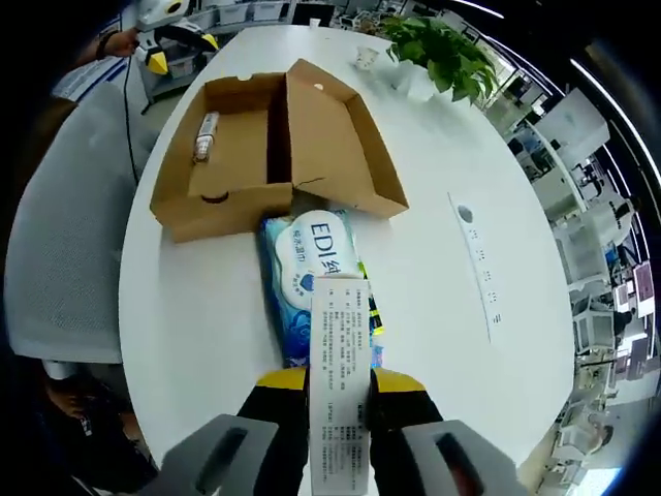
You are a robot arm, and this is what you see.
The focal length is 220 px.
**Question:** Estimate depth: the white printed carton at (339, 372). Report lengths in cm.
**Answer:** approximately 8.7 cm

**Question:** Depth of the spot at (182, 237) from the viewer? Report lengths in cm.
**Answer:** approximately 21.2 cm

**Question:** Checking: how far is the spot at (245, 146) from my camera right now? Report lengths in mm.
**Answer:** approximately 292 mm

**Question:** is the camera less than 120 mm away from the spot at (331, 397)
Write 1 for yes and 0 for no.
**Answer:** 1

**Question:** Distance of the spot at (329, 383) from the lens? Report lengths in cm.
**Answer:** approximately 8.4 cm

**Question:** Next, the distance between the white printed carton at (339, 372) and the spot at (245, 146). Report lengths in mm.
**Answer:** approximately 353 mm

